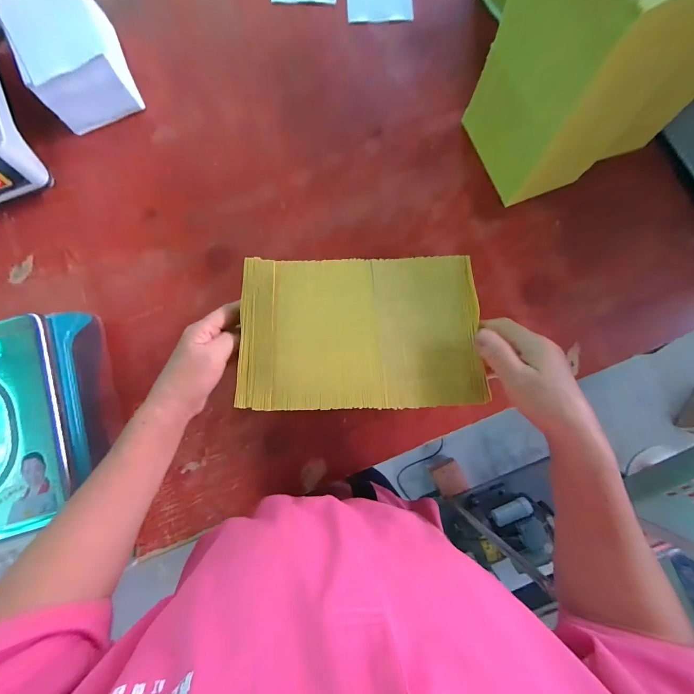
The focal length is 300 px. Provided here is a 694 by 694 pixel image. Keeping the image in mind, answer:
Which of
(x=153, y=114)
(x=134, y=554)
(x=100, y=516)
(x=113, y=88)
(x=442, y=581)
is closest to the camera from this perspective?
(x=442, y=581)

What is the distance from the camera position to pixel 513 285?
17.27 inches

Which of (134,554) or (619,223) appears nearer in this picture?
(134,554)

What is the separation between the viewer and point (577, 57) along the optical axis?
0.294 metres

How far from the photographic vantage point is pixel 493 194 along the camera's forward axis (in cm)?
46.6

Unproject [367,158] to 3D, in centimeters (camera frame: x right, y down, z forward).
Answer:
(3.1, -28.6, 46.2)

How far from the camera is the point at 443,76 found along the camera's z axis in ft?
1.569

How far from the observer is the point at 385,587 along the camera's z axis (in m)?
0.194

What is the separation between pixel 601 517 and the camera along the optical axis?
266mm

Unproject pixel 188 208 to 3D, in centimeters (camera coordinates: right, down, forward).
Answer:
(-24.1, -20.9, 45.9)

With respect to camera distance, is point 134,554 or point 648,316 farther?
point 648,316

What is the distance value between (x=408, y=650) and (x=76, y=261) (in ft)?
1.955

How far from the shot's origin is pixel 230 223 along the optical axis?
18.09 inches

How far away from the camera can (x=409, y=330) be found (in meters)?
0.323

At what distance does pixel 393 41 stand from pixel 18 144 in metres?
0.580

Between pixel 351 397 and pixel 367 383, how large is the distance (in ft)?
0.074

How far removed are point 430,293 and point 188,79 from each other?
1.744 ft

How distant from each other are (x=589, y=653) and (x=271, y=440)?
356 millimetres

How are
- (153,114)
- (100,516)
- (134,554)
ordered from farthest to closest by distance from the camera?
(153,114), (134,554), (100,516)

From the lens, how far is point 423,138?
46.3cm

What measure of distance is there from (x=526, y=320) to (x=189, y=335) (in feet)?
1.439

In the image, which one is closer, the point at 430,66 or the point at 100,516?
the point at 100,516

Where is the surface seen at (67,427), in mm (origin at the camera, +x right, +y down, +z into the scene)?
(-308, 89, 331)
